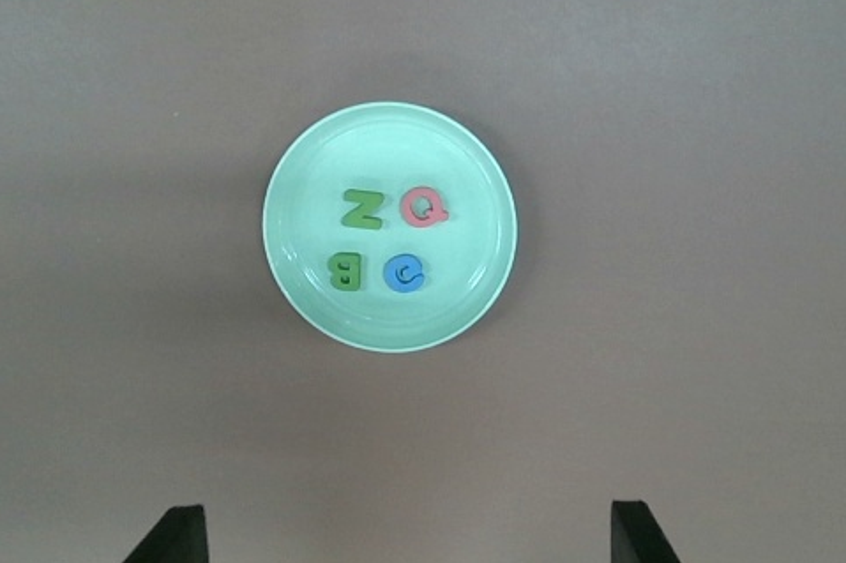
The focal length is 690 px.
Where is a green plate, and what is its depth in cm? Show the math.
Position in the image: (389, 217)
Edges: (300, 137), (480, 317)
Size in the image = √((480 − 300)² + (317 − 137)²) = 255 px
Actual size ≈ 19.8 cm
Distance from the camera = focal length × actual size / size in the image = 690 × 19.8 / 255 = 53.6 cm
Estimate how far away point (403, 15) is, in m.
0.518
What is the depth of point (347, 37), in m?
0.523
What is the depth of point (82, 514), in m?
0.629
